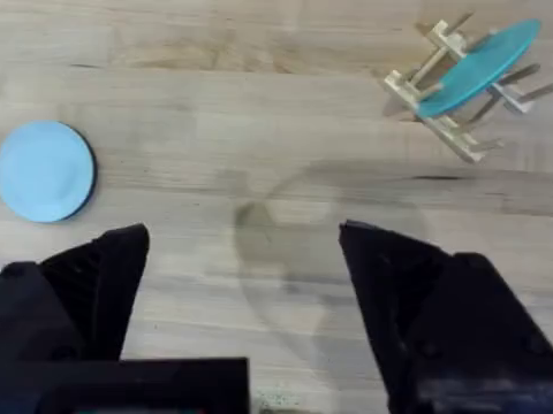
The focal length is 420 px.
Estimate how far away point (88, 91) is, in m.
0.474
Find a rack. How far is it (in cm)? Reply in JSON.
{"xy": [442, 43], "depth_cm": 43.3}
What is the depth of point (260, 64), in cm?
45.8
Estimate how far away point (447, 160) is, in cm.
44.3
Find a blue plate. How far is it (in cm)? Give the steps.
Position in the image: (44, 170)
Opposite edges: (45, 121), (45, 222)
Span in pixels = 222 − 121 = 101 px
True span ≈ 11.4 cm
Distance = focal length × true span / span in pixels = 420 × 11.4 / 101 = 47.4 cm
